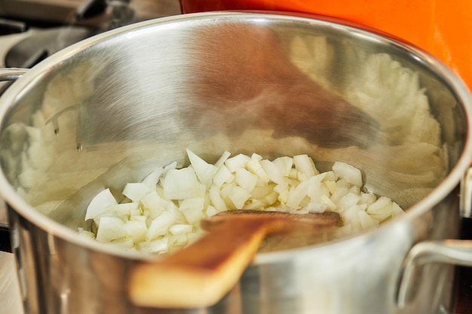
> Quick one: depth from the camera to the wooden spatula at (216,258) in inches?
16.0 inches
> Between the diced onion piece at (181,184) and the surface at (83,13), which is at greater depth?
the surface at (83,13)
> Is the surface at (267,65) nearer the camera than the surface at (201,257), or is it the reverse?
the surface at (201,257)
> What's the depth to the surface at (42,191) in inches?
21.1 inches
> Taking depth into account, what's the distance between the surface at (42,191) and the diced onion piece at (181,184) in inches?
3.6 inches
